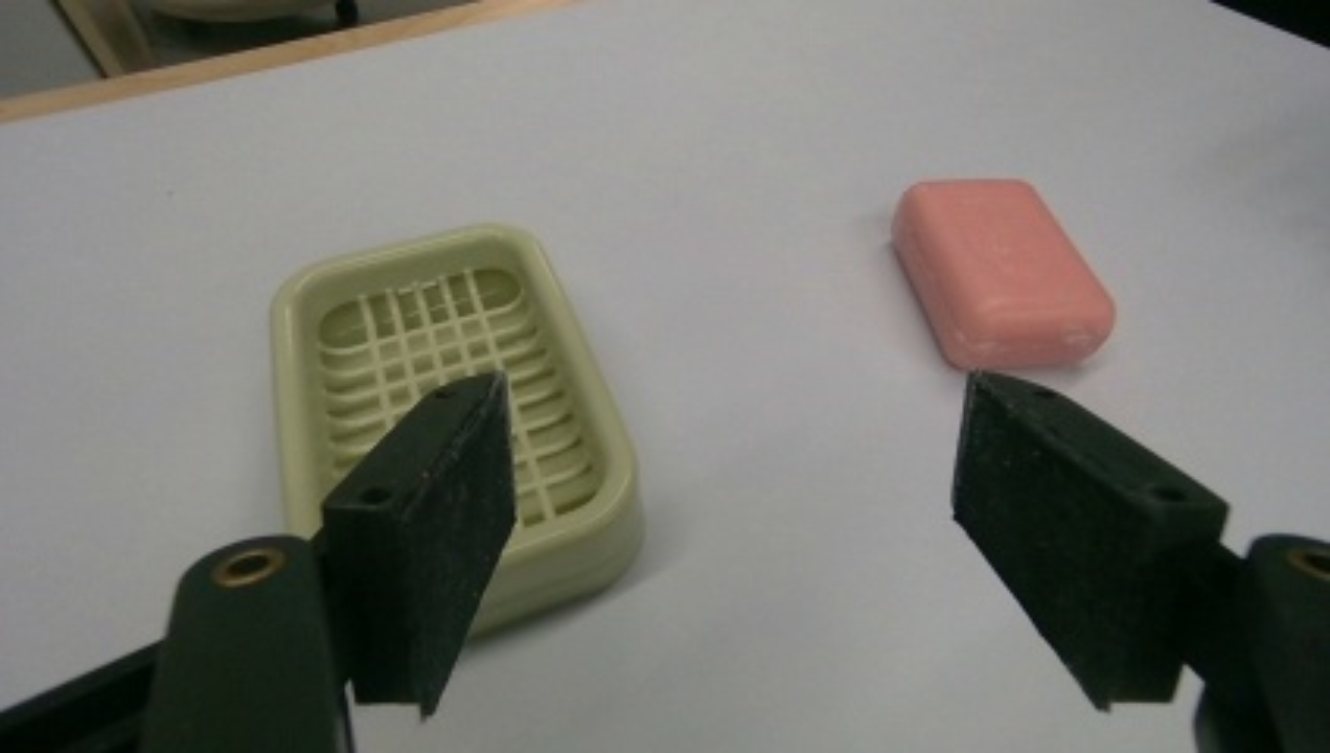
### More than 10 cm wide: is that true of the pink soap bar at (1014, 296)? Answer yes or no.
no

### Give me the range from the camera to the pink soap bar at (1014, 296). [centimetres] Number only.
22.1

